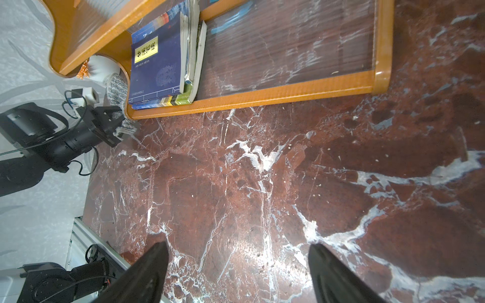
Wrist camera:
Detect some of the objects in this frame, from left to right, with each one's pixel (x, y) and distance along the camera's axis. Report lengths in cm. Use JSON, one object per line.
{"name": "orange wooden shelf", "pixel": [56, 50], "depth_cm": 31.1}
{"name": "orange tassel", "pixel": [83, 72], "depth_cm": 48.6}
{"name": "blue book", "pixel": [158, 62], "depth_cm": 33.6}
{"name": "blue book", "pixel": [187, 98], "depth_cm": 30.3}

